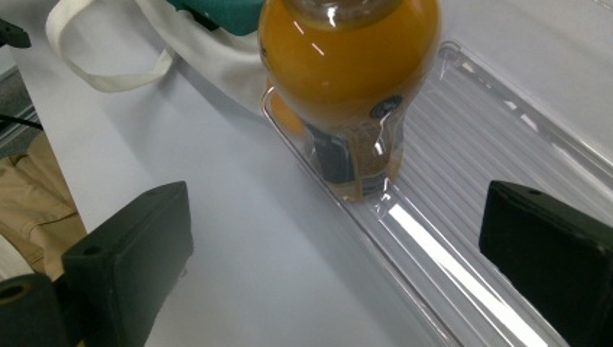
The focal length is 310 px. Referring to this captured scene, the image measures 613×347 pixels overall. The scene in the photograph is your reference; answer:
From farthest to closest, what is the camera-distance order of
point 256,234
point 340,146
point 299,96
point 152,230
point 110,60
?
point 110,60 > point 256,234 > point 340,146 > point 299,96 > point 152,230

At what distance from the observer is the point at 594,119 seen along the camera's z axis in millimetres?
200

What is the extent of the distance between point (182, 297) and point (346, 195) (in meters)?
0.126

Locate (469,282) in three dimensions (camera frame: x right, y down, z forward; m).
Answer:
(0.096, 0.063, 0.182)

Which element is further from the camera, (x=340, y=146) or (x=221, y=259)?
(x=221, y=259)

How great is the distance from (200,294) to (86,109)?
0.643 ft

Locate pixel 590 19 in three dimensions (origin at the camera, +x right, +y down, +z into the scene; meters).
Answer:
(0.205, -0.111, 0.225)

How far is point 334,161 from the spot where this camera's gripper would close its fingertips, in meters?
0.035

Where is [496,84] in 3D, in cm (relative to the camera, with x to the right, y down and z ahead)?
(13.4, -6.3, 21.8)

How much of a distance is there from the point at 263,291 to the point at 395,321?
82mm

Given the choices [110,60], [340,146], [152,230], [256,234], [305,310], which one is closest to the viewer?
[152,230]

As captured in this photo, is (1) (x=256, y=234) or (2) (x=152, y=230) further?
(1) (x=256, y=234)

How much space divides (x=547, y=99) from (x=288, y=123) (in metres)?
0.176

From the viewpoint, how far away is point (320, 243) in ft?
0.669

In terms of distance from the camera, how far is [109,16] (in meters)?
0.310

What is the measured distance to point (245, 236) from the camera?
21.4cm

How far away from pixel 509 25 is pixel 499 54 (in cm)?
2.9

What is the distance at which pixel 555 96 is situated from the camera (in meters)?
0.209

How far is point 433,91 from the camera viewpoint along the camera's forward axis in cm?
22.4

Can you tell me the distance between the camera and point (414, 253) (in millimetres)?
192

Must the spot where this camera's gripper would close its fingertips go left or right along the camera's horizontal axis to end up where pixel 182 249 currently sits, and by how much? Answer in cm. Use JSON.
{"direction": "left", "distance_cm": 4.3}

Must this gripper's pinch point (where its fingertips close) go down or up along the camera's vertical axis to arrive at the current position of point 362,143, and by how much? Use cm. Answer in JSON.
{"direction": "up", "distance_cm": 2.0}

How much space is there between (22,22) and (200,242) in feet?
1.064

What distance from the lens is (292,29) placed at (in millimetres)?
88

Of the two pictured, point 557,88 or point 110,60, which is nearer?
point 557,88

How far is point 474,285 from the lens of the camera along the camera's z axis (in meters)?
0.181

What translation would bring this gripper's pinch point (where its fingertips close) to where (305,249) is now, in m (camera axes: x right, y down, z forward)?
(-0.009, 0.041, 0.092)
